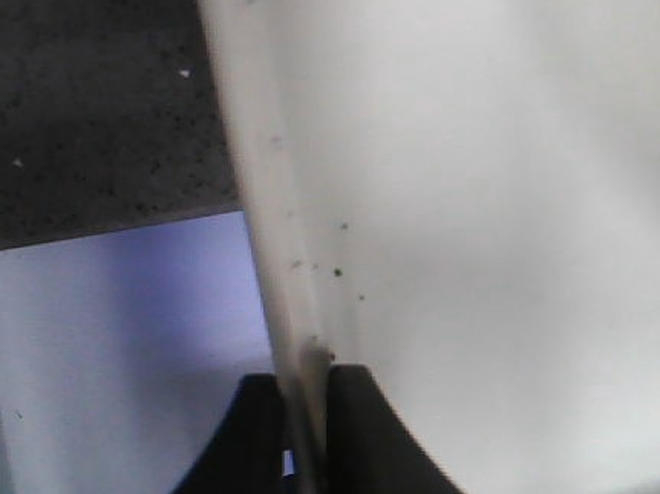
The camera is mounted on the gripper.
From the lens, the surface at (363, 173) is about 12.7 cm away.
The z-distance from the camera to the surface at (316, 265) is 12.8 cm.
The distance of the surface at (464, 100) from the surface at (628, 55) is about 3.2 cm.
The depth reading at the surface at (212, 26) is 13.9 cm.
